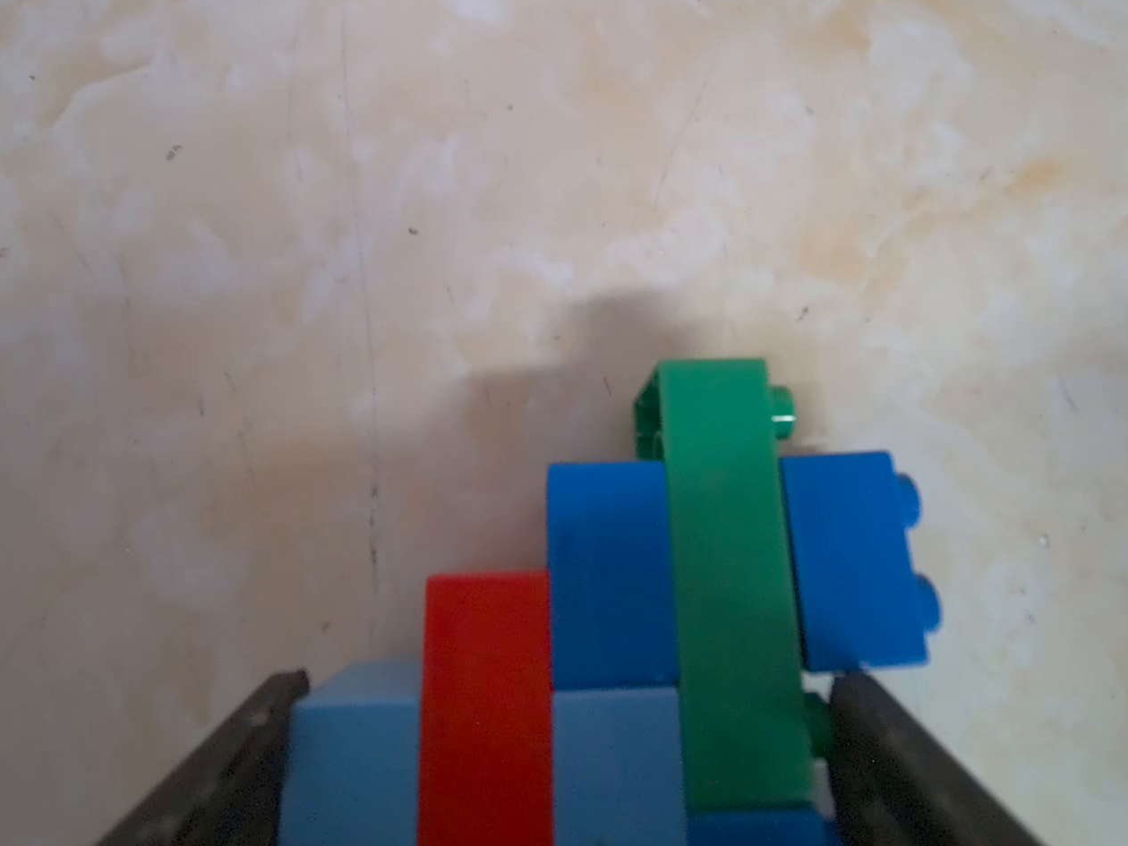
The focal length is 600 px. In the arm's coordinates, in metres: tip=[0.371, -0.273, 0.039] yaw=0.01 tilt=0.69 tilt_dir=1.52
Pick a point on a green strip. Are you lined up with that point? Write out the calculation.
Green strip: at (722, 559)
Going straight down, the gripper lands at: (560, 663)
Error right in the picture ≈ 0.021 m
Error up in the picture ≈ 0.022 m
Picture right, in the arm's axes = (cos(yaw), sin(yaw)) = (cos(0.01), sin(0.01)) = (1.000, 0.010)
Picture up, in the arm's axes = (-sin(yaw), cos(yaw)) = (-0.010, 1.000)
Move = error right * picture right + error up * picture up = 0.021 * (1.000, 0.010) + 0.022 * (-0.010, 1.000) = (0.021, 0.022) m
Goal = tip + move = (0.371, -0.273) + (0.021, 0.022) = (0.392, -0.251) m
Length of the move = sqrt(0.021^2 + 0.022^2) = 0.030 m
Lined up (within 0.02 m)? 0.030 >= 0.02, so no
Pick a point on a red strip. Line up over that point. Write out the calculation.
Red strip: at (486, 719)
Going straight down, the gripper lands at: (560, 663)
Error right in the picture ≈ -0.011 m
Error up in the picture ≈ 0.004 m
Picture right, in the arm's axes = (cos(yaw), sin(yaw)) = (cos(0.01), sin(0.01)) = (1.000, 0.010)
Picture up, in the arm's axes = (-sin(yaw), cos(yaw)) = (-0.010, 1.000)
Move = error right * picture right + error up * picture up = -0.011 * (1.000, 0.010) + 0.004 * (-0.010, 1.000) = (-0.011, 0.004) m
Goal = tip + move = (0.371, -0.273) + (-0.011, 0.004) = (0.360, -0.269) m
Length of the move = sqrt((-0.011)^2 + 0.004^2) = 0.012 m
Lined up to begin with (within 0.02 m)? 0.012 < 0.02, so yes
